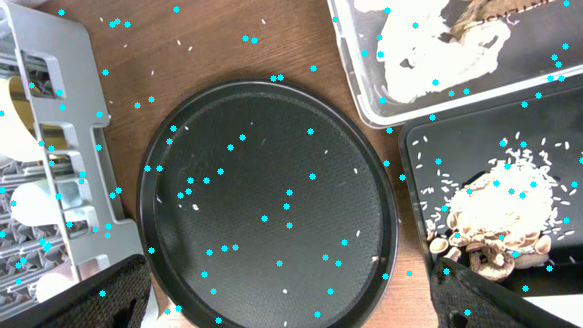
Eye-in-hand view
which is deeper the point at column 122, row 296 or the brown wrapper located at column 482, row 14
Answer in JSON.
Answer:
{"result": "brown wrapper located at column 482, row 14"}
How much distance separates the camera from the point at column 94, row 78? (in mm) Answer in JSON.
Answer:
{"result_mm": 455}
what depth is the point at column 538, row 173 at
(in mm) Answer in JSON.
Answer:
{"result_mm": 290}
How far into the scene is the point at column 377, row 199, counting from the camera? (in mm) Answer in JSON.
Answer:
{"result_mm": 338}
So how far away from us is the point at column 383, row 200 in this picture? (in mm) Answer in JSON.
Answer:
{"result_mm": 331}
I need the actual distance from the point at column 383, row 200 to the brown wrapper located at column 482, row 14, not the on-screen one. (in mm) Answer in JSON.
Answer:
{"result_mm": 203}
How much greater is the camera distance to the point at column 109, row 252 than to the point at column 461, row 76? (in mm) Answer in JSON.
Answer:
{"result_mm": 123}
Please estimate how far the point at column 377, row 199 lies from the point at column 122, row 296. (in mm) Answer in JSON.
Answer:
{"result_mm": 297}
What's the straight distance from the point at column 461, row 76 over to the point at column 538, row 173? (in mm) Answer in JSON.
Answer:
{"result_mm": 123}
